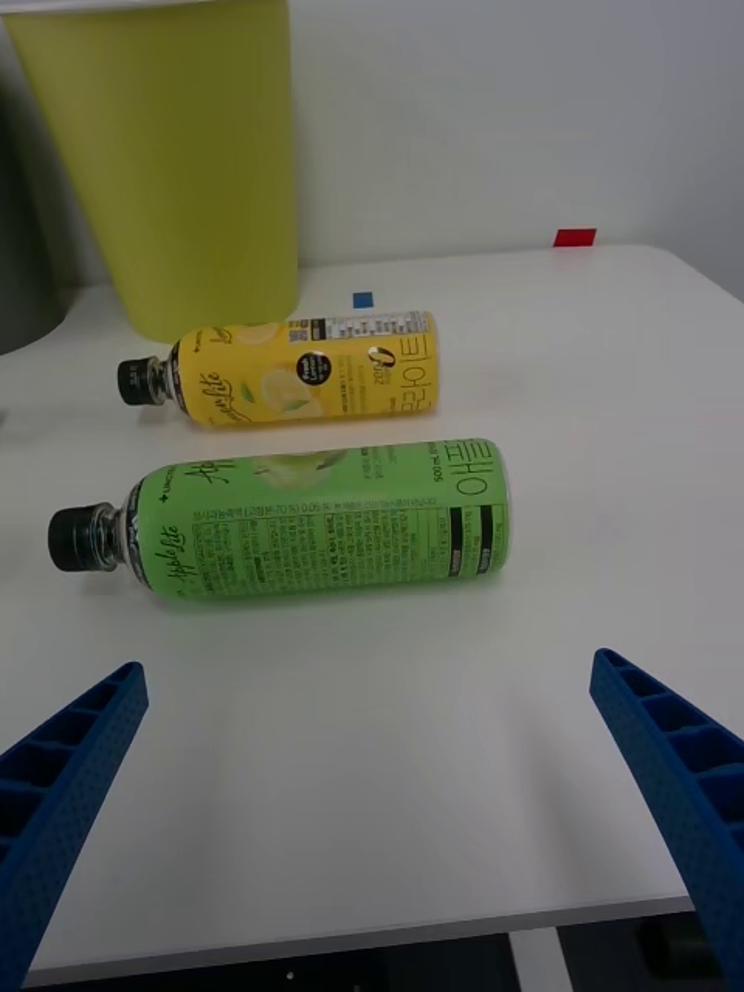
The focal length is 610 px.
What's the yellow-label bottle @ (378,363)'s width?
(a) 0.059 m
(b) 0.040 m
(a)
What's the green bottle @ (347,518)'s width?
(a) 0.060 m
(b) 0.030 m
(a)
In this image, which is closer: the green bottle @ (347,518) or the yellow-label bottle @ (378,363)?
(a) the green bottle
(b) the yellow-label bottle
(a)
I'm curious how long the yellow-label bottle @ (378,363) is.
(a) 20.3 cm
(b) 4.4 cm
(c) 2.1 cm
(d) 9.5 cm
(a)
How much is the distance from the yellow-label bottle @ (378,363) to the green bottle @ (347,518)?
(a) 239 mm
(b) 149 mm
(b)
